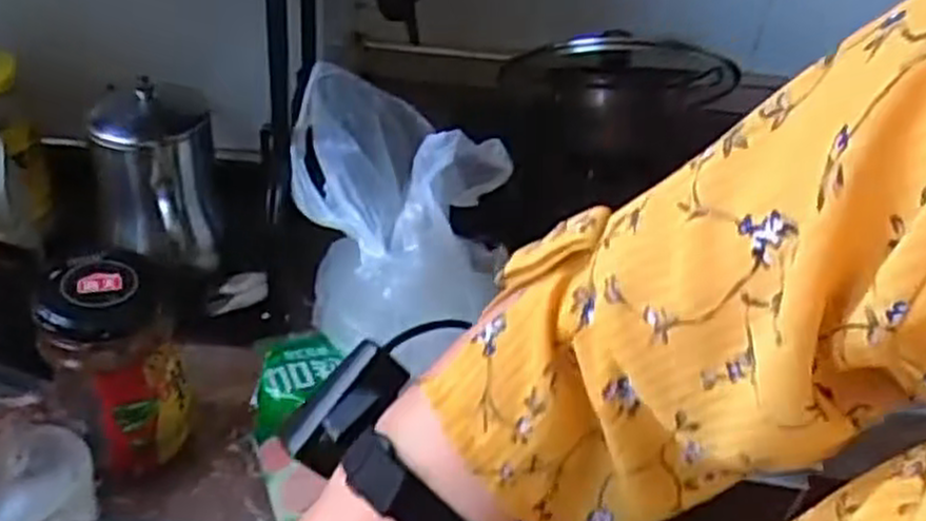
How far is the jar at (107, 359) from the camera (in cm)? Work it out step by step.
Endpoints: (80, 256), (149, 470)
Physical span ~ 15.1 cm
Span in pixels = sqrt((149 - 80)**2 + (470 - 256)**2) = 225 px
Focal length ~ 810 px
Distance = focal length * physical span / span in pixels = 810 * 15.1 / 225 = 54.4 cm
